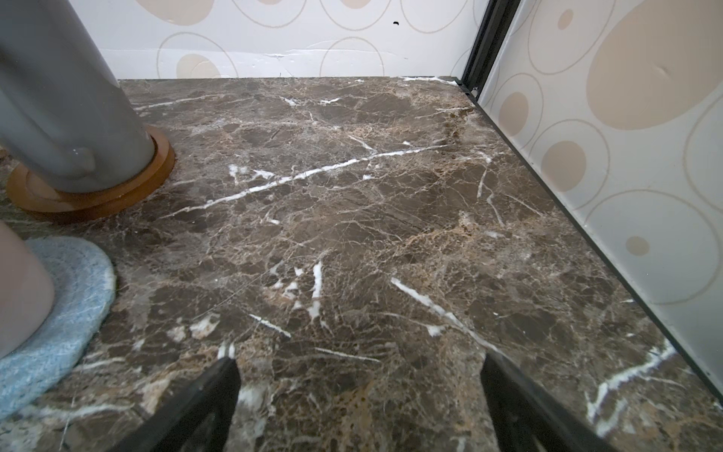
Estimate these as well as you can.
Query: How distant is the grey mug at (66, 98) from the brown wooden rimmed disc at (98, 198)? Reply in plain English.
Result: About 6.8 cm, straight-line.
Query: I'm wondering how far the grey-blue woven round coaster at (66, 313) is from point (378, 188). Reply in plain English.
Result: Best guess: 22.3 cm.
Query: What is the distance between point (490, 105) and point (477, 90), measured point to point? Reply in plain English.
Result: Close to 3.5 cm.
Query: Point (574, 121) vs point (150, 270): is the first one nearer the camera? Write 1 for yes and 0 for no.
Result: 0
Query: Can you tell how far the grey mug at (66, 98) is from the camera? Reply in plain English.
Result: Its depth is about 15.6 cm.
Query: The brown wooden rimmed disc at (98, 198) vs the grey-blue woven round coaster at (66, 313), which is nearer the lens? Reply in plain English.
Result: Going with the grey-blue woven round coaster.
Query: How far is point (484, 59) to point (574, 121)? Reply in plain English.
Result: About 17.3 cm.
